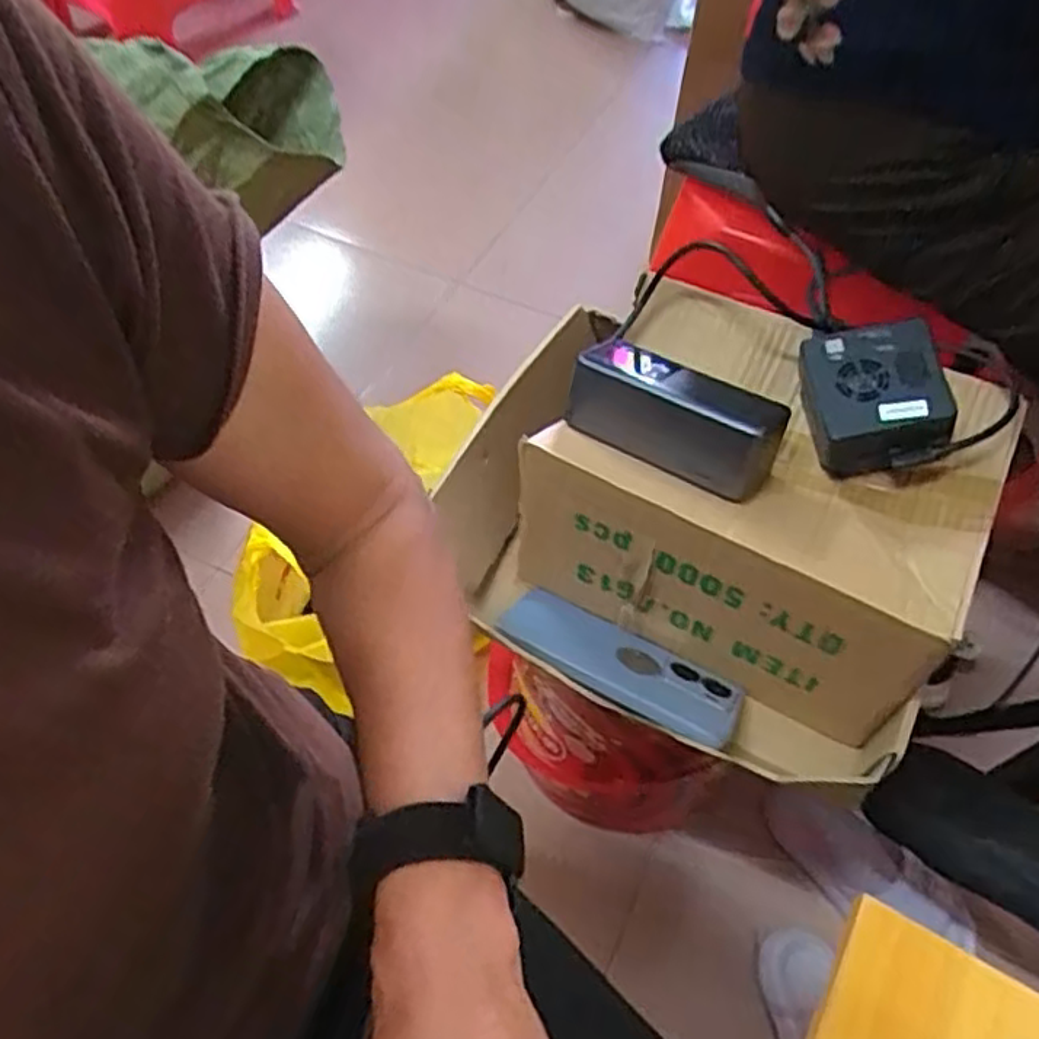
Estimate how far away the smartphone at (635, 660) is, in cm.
56.2
